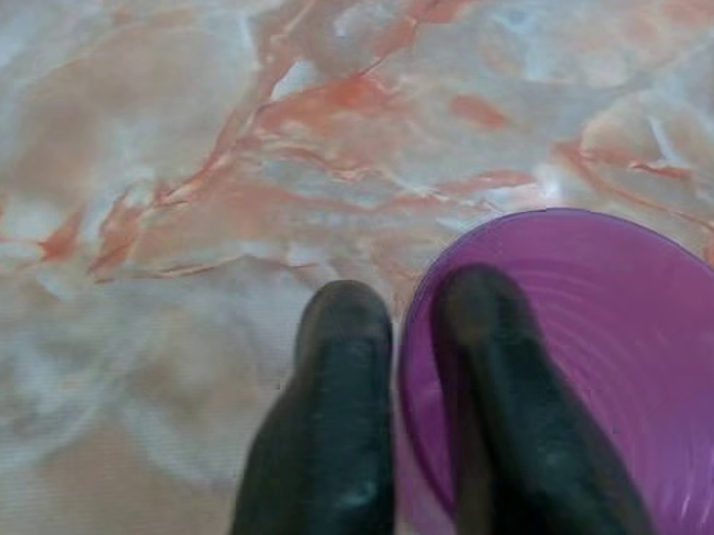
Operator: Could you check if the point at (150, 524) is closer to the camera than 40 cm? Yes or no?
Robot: Yes
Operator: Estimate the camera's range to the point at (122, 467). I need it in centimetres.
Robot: About 15.6 cm
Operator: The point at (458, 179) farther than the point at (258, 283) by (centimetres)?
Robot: About 3.7 cm
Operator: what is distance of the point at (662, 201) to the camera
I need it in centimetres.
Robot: About 23.8 cm
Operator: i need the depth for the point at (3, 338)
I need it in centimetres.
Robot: About 17.1 cm
